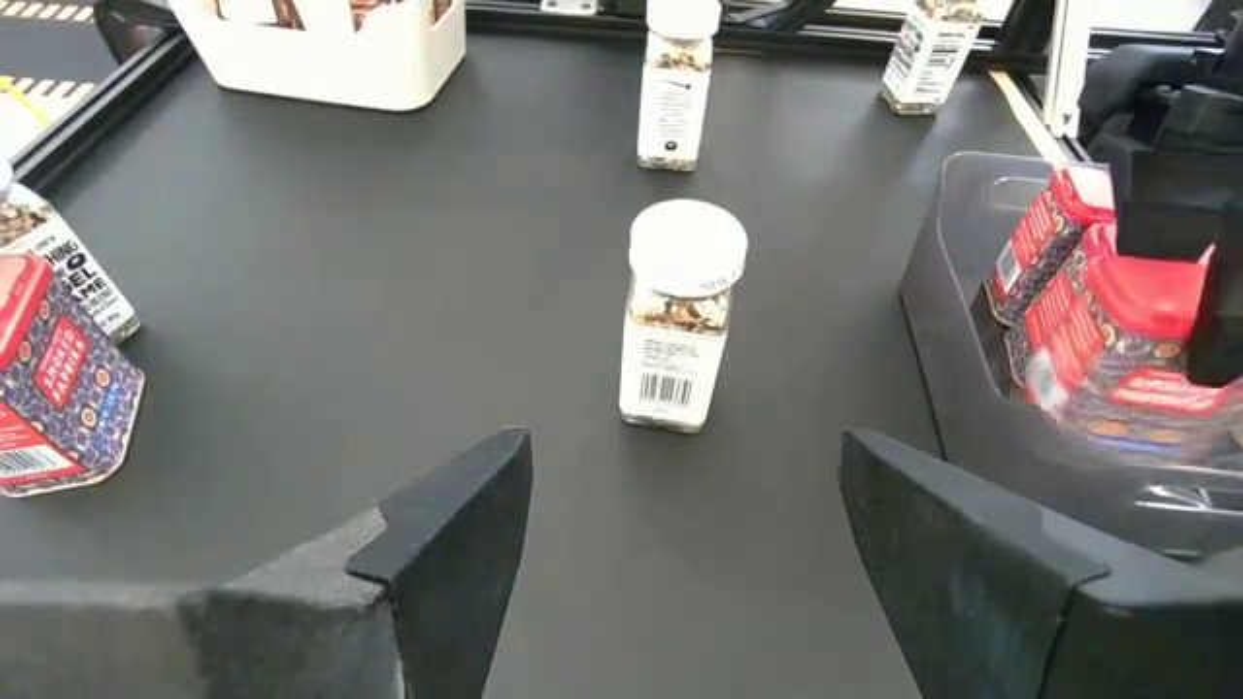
For the pink-lidded box at column 70, row 381 to reach the white-lidded jar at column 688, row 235, which vertical direction in the image does it need to move?
Answer:
up
Which side of the image would the pink-lidded box at column 70, row 381 move toward on its way to the white-lidded jar, the left or the right?
Answer:
right
Can you tell me if the red lid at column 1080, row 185 is right or left of the pink-lidded box at column 70, row 381 in this shot?
Answer:
right
In the robot's view, is the white-lidded jar narrower than 2cm? Return a boolean.
Answer:
False
